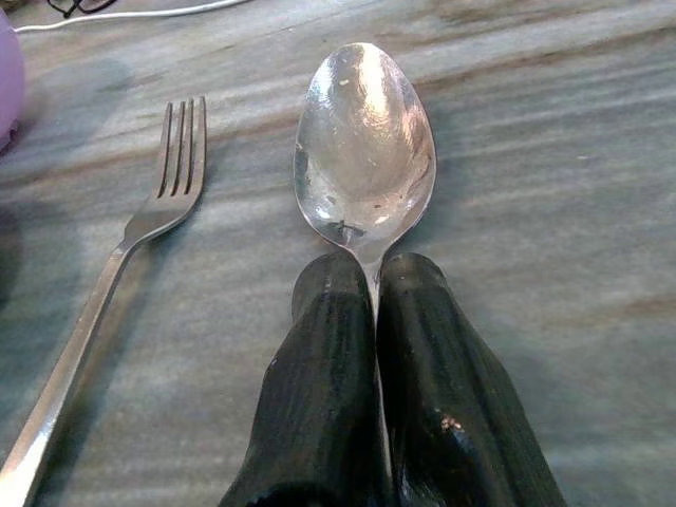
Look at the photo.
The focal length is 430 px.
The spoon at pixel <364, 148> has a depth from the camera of 128 mm.
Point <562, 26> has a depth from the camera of 161 mm.
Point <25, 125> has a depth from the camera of 244 mm.
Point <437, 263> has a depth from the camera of 111 mm.
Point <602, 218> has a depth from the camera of 107 mm.
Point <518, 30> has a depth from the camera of 168 mm.
